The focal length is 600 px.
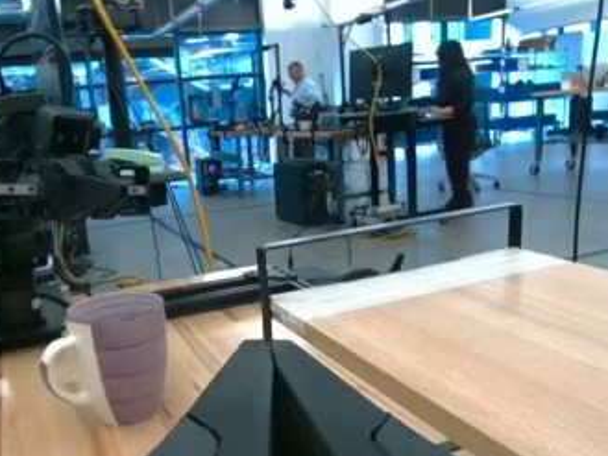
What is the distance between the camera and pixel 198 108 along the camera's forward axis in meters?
5.760

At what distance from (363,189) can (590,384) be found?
16.749ft

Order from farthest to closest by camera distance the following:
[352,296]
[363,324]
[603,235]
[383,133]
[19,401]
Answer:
[383,133], [603,235], [19,401], [352,296], [363,324]

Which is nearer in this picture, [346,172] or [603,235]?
[603,235]

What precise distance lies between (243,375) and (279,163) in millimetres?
5384

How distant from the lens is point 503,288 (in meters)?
0.366

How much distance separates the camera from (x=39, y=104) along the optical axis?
0.624 meters

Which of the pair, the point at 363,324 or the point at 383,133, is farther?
the point at 383,133

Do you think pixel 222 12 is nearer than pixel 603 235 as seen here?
No

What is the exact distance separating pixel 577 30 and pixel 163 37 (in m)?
3.588

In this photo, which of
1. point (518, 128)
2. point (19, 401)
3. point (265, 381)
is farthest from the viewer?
point (518, 128)

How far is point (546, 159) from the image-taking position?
19.178ft

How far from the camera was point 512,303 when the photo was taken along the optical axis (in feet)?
1.117

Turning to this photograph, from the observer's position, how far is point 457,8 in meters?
5.720

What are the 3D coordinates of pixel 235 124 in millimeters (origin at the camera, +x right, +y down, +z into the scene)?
(-671, -985, 5770)

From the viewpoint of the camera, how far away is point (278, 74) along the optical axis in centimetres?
571.8

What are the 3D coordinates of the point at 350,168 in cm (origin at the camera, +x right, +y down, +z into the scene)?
(37.9, -50.7, 537.0)

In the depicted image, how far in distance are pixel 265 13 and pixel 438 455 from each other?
5957 mm

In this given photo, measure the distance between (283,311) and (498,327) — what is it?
0.374ft

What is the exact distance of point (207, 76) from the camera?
18.718 ft

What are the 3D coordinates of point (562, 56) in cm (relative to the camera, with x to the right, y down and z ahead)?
(217.4, -145.6, 554.1)

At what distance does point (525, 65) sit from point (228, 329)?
552.3 cm

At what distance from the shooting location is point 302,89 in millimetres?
5592
